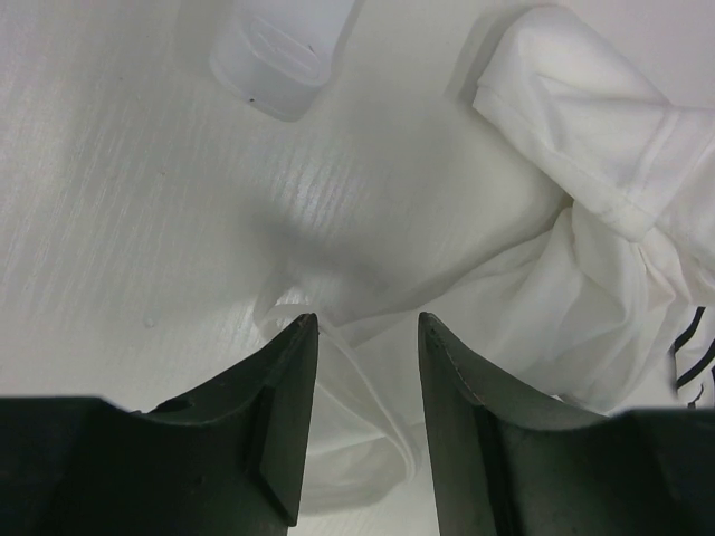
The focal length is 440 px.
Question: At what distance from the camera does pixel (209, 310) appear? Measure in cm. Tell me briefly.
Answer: About 15 centimeters.

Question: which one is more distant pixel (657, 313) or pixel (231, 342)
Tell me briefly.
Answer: Pixel (657, 313), I'd say.

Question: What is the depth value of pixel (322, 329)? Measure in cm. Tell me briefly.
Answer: Around 17 centimeters.

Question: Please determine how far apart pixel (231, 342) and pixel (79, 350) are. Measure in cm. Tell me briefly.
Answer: Somewhere around 5 centimeters.

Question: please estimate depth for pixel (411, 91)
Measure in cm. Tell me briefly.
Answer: Maybe 16 centimeters.

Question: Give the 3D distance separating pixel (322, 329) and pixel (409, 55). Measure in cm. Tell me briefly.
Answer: I'd say 11 centimeters.

